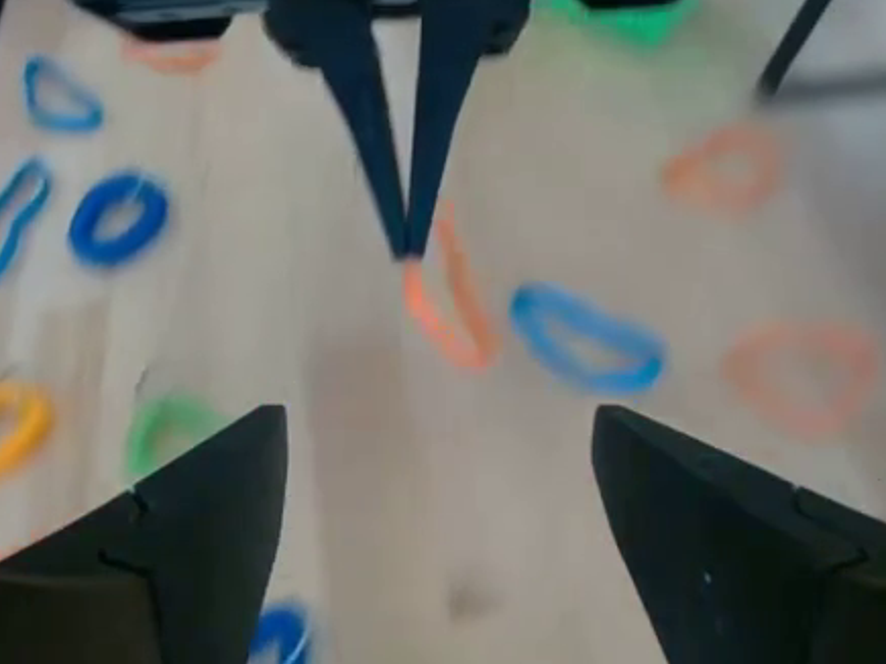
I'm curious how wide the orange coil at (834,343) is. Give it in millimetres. 68 millimetres.
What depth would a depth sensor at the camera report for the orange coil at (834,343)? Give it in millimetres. 317 millimetres.
